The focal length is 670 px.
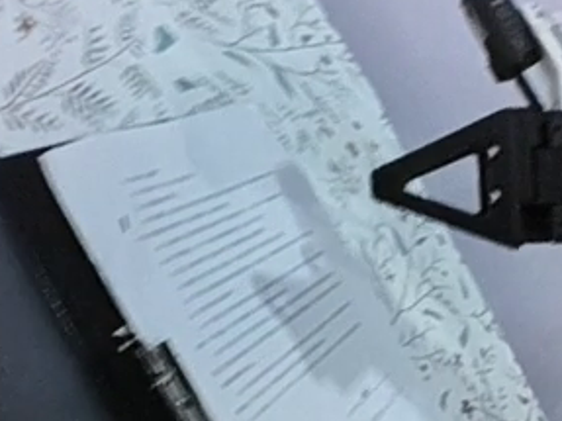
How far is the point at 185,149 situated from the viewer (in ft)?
1.40

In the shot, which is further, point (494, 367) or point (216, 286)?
point (494, 367)

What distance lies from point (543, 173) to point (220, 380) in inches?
7.94

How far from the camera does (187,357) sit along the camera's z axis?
0.35m

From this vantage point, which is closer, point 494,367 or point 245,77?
point 245,77

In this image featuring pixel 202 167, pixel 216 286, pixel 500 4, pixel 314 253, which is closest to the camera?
pixel 500 4

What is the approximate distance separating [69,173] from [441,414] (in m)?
0.34

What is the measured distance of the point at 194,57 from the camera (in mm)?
481

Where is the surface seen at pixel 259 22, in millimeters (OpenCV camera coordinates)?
(-21, -167, 580)

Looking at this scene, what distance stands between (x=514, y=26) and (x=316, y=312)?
229 millimetres

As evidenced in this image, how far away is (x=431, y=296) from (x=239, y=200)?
0.22 metres

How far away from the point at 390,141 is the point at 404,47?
134 millimetres

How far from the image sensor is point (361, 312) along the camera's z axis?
488 millimetres

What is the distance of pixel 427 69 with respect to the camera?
0.72 metres

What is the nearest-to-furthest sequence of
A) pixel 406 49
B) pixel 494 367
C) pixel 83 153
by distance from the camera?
pixel 83 153 < pixel 494 367 < pixel 406 49

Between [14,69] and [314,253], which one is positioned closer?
[14,69]

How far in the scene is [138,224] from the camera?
14.50 inches

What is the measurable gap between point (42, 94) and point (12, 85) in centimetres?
1.9

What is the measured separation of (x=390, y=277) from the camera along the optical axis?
541 millimetres

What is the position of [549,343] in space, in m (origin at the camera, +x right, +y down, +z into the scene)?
(0.302, 0.151, 0.702)

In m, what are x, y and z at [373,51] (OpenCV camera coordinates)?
(0.104, -0.182, 0.746)

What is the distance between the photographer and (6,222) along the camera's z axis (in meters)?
0.30

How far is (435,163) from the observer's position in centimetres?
31.2
